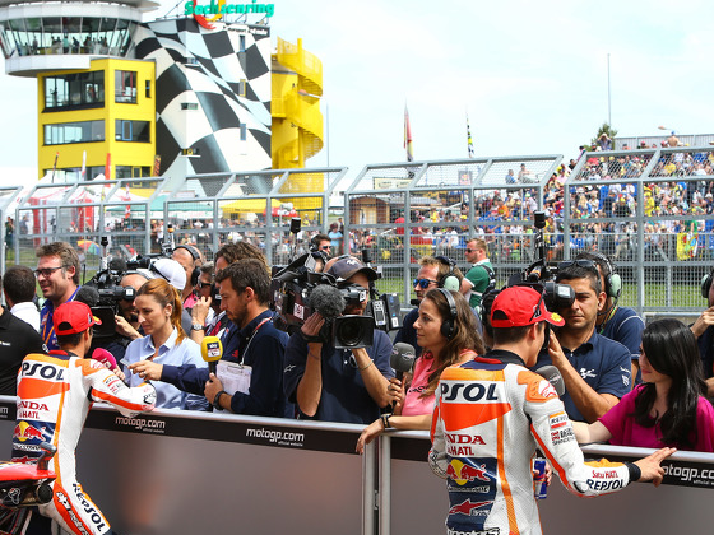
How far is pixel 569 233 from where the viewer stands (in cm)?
1303

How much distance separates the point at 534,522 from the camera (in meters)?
3.96

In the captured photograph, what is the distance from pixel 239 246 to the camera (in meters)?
7.08

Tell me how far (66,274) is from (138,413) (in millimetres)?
2045

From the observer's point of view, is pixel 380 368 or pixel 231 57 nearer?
pixel 380 368

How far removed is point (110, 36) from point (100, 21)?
1.19 metres

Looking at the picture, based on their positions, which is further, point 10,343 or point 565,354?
point 10,343

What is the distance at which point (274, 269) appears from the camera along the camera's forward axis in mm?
6914

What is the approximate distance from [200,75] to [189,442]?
208ft

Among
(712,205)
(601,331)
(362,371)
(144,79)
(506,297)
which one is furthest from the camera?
(144,79)

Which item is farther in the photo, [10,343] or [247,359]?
[10,343]

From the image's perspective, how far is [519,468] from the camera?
393 cm

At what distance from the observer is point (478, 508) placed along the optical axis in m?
3.92

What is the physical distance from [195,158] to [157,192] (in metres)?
51.8

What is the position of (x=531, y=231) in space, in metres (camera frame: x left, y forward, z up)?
(-2.13, 13.08, 0.44)

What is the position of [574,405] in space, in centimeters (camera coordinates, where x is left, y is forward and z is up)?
(-105, 519, -67)

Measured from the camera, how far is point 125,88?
212 ft

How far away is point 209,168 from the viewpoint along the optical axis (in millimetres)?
68129

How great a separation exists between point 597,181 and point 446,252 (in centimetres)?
223

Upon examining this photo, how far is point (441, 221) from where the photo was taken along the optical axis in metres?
13.8

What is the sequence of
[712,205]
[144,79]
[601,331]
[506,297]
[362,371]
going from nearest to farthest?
[506,297], [362,371], [601,331], [712,205], [144,79]

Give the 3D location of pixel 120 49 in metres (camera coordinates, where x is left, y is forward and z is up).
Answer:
(14.99, 66.26, 13.88)

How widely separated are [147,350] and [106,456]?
0.71 m
